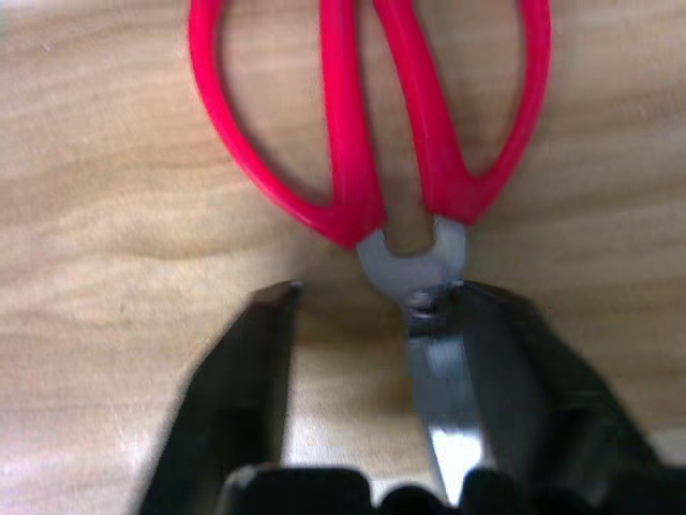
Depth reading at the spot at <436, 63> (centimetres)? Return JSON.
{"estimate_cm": 11.2}
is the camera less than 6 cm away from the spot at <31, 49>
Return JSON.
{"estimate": false}
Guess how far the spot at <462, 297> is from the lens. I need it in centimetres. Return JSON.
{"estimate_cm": 10.0}
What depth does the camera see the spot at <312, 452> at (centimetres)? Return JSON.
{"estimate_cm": 10.9}
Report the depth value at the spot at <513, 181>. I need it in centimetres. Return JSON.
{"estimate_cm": 11.0}
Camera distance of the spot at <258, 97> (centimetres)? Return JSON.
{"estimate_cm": 11.5}
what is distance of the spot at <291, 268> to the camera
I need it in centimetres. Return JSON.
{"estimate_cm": 11.3}
